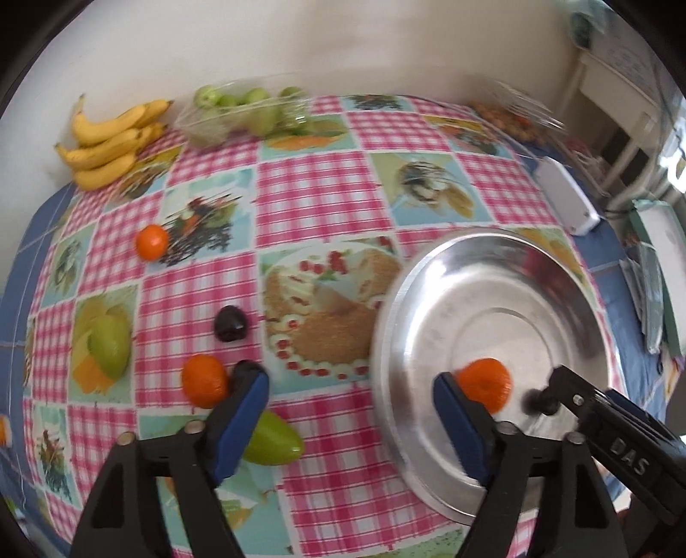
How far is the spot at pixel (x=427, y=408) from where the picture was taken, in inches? The camera is 6.6in from the spot at pixel (x=427, y=408).
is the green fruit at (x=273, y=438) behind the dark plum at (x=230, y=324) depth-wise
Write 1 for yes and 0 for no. 0
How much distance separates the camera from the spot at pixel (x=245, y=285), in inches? Its depth is about 7.9in.
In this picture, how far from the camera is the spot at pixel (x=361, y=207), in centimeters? Around 23.8cm.
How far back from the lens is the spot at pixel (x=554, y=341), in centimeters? It's 18.9cm away.
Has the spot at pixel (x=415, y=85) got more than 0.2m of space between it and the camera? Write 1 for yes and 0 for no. 1
